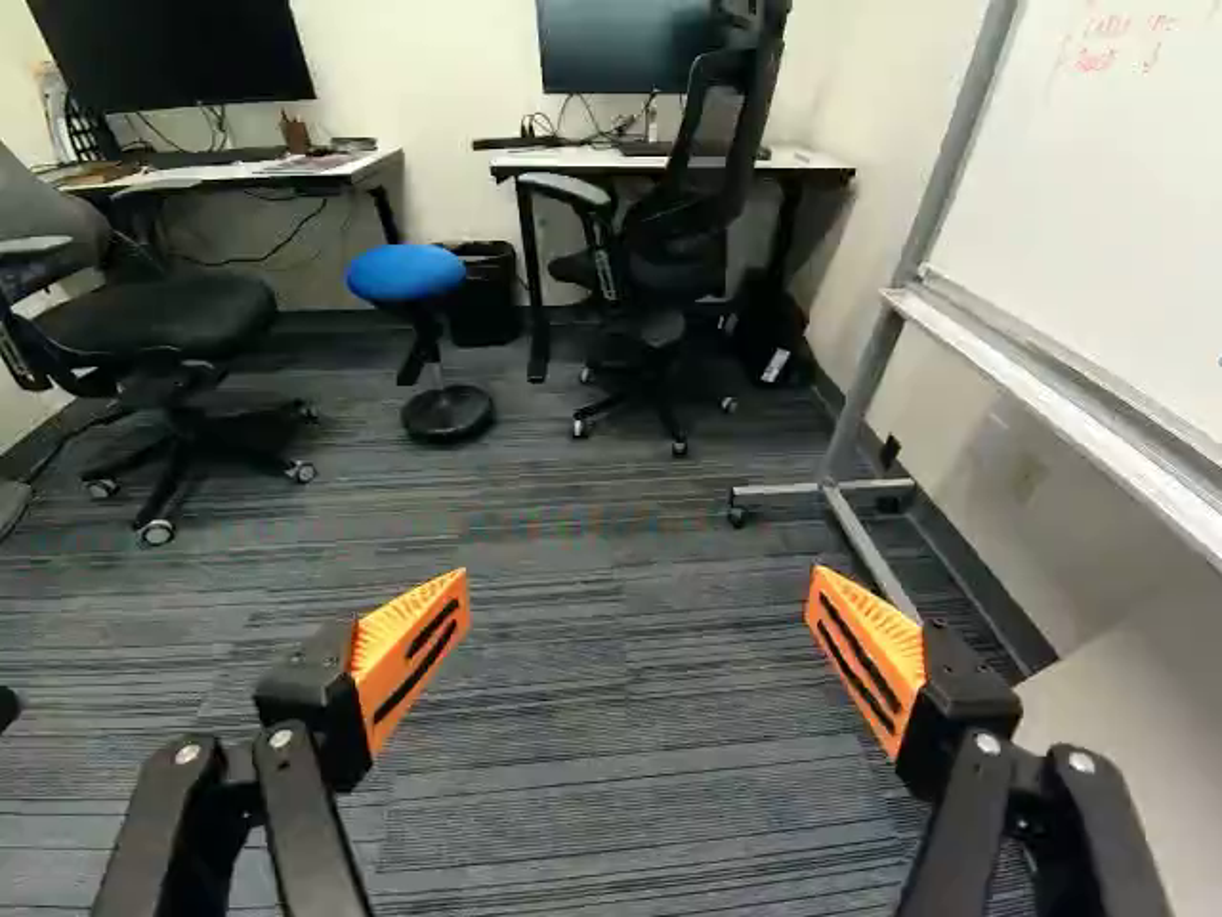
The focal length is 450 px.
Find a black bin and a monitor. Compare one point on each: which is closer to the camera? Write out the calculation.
Black bin: at (485, 295), depth ~ 203.1 cm
Monitor: at (640, 48), depth ~ 154.1 cm
Compare the depths: 154.1 < 203.1
Answer: monitor
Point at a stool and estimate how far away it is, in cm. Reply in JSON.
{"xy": [403, 272], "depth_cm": 122.2}
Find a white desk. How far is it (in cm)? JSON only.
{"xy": [802, 169], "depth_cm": 154.8}
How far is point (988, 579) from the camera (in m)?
1.08
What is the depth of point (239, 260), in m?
2.04
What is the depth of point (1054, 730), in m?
0.77
